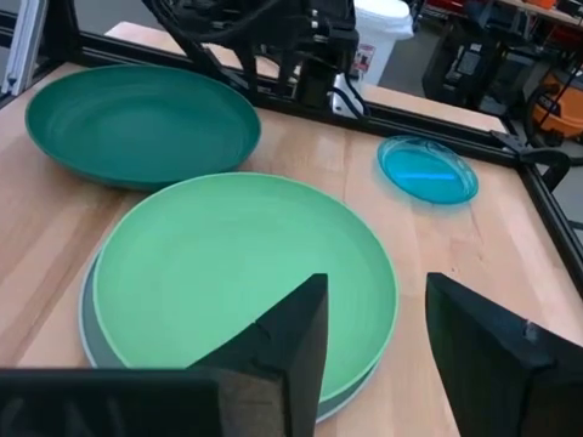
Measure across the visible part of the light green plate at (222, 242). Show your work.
Actual size ≈ 25.0 cm
Opposite edges: (101, 253), (396, 306)
Size in pixels = √((396 - 101)² + (306 - 253)²) = 300 px
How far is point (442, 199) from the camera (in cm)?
54.4
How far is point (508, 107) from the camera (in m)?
3.11
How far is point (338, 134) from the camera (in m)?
0.60
